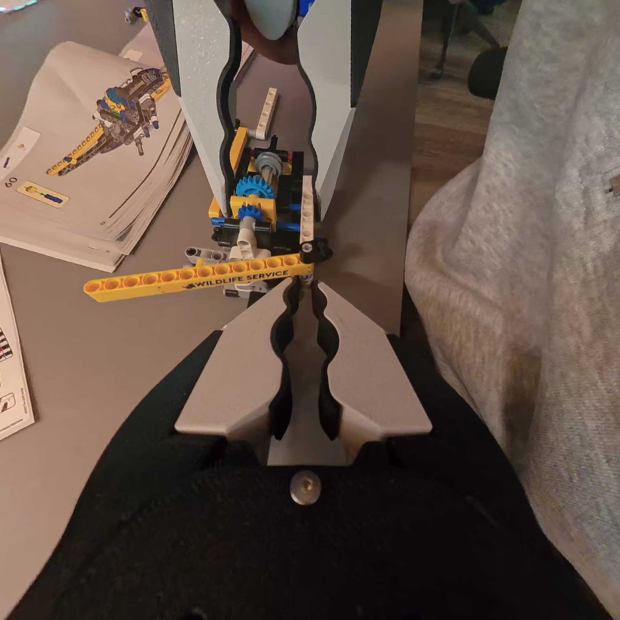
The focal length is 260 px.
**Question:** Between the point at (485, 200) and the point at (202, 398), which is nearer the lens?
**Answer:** the point at (202, 398)

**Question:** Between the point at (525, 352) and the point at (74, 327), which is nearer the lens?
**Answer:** the point at (525, 352)

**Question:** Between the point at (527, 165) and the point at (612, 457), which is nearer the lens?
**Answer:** the point at (612, 457)

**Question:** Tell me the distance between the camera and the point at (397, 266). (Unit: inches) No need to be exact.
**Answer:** approx. 8 in

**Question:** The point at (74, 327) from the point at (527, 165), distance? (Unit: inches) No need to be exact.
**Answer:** approx. 11 in

